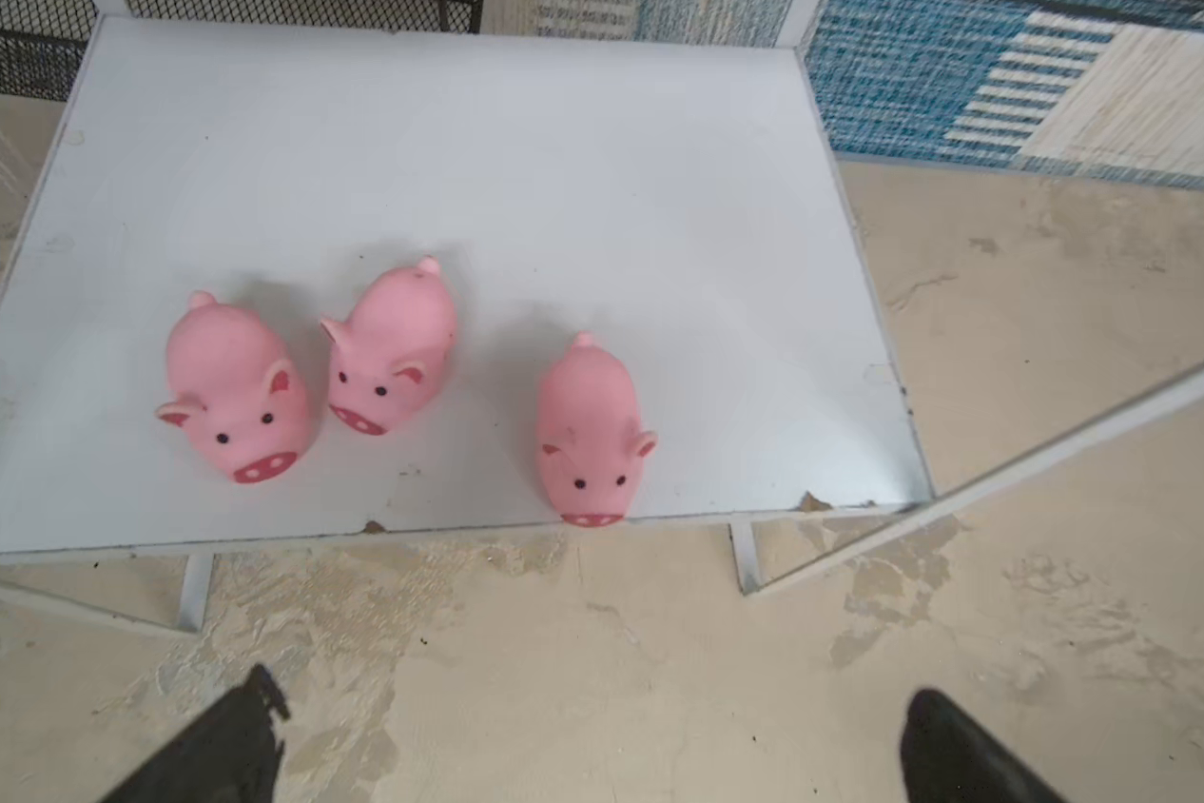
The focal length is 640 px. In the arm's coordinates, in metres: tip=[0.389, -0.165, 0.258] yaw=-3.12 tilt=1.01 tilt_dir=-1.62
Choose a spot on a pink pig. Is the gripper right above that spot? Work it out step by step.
Pink pig: at (596, 443)
Where the gripper would land: (520, 759)
Offset right in the picture: about 0.010 m
Offset up in the picture: about 0.066 m
Picture right, in the arm's axes = (cos(yaw), sin(yaw)) = (cos(-3.12), sin(-3.12)) = (-1.000, -0.022)
Picture up, in the arm's axes = (-sin(yaw), cos(yaw)) = (0.022, -1.000)
Move = offset right * picture right + offset up * picture up = 0.010 * (-1.000, -0.022) + 0.066 * (0.022, -1.000) = (-0.009, -0.066) m
Goal = tip + move = (0.389, -0.165) + (-0.009, -0.066) = (0.380, -0.231) m
Distance to move = sqrt((-0.009)^2 + (-0.066)^2) = 0.067 m
Lined up (within 0.02 m)? 0.067 >= 0.02, so no
